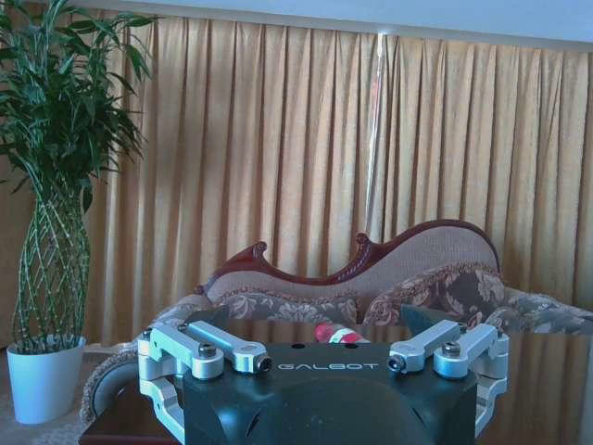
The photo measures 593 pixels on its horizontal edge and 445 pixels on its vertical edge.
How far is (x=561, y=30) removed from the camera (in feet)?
7.317

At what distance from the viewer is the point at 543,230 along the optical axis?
8.816ft

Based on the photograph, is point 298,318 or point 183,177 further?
point 183,177

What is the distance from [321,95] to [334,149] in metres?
0.392

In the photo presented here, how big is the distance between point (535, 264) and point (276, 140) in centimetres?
209.4

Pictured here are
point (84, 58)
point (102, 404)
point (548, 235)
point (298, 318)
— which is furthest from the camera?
point (548, 235)

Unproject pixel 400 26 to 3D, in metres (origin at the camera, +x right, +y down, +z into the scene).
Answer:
(0.687, -1.346, 2.433)

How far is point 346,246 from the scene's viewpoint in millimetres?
2554

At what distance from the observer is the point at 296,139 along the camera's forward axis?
2.526 metres

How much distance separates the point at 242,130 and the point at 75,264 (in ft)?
4.342

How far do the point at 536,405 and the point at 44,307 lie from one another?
204.4 cm

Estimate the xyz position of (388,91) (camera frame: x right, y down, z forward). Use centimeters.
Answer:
(63.8, -95.8, 256.8)

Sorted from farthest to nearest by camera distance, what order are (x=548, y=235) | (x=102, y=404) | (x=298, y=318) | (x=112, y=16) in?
(x=548, y=235), (x=112, y=16), (x=298, y=318), (x=102, y=404)

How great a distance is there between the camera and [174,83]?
247.0 centimetres

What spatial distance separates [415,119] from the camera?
261.2 centimetres

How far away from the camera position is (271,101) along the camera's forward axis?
251.8 cm

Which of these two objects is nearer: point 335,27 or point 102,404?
point 102,404

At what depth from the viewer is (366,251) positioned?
206.8cm

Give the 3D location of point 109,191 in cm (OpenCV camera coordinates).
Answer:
(-127.6, -24.2, 246.1)

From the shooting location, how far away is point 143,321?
247.8 centimetres

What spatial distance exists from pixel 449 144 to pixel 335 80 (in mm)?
943

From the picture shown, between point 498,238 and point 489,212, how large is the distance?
0.202 metres

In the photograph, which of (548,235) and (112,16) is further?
(548,235)
